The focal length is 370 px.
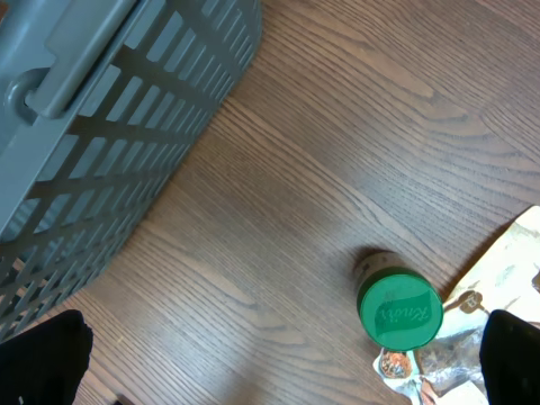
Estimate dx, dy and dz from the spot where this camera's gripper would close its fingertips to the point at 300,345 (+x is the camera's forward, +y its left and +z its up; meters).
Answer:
(0.303, -0.035, -0.123)

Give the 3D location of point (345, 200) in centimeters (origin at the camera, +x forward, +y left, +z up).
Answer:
(37.9, -7.8, 0.2)

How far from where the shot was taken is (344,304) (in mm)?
387

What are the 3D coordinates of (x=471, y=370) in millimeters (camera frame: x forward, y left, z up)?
(84, -47, -39)

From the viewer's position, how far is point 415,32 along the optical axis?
0.36 metres

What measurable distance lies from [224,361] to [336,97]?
314mm

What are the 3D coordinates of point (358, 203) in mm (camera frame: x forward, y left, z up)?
(378, -91, -1)

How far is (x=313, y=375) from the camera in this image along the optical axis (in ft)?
1.31

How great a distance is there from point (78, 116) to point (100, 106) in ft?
0.04

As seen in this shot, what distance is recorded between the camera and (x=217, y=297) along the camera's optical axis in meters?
0.41

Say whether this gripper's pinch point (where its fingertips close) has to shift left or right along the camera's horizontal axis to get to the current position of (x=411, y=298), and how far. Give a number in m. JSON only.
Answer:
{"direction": "right", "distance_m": 0.116}

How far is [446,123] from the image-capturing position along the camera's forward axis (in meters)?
0.36

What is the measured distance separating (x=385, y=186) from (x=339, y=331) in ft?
0.53

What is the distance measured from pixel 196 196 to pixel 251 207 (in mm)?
63

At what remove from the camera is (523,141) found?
1.154 ft

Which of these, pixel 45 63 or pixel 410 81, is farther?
pixel 45 63

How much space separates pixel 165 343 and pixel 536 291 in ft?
1.28

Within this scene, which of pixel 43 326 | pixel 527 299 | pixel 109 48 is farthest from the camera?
pixel 527 299

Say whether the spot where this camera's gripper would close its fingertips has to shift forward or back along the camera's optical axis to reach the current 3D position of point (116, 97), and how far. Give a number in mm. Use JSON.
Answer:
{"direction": "forward", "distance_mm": 74}

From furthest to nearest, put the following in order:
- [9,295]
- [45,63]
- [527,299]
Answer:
1. [45,63]
2. [527,299]
3. [9,295]

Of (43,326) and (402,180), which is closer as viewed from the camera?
(43,326)

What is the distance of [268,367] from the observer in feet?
1.33

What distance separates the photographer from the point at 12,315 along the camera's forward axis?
0.745ft

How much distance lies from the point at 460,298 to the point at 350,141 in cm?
19.5

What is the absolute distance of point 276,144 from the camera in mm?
385

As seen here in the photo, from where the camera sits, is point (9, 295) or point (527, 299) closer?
point (9, 295)

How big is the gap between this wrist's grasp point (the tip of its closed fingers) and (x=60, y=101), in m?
0.11
